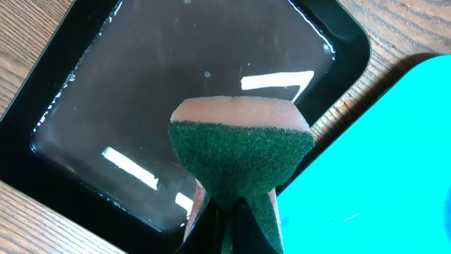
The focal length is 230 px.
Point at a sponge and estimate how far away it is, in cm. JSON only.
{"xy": [242, 137], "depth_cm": 8.0}
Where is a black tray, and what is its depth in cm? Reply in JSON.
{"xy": [32, 176], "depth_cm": 20.2}
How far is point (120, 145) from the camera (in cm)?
22.0
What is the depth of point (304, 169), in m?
0.23
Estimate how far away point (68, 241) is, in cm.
25.3
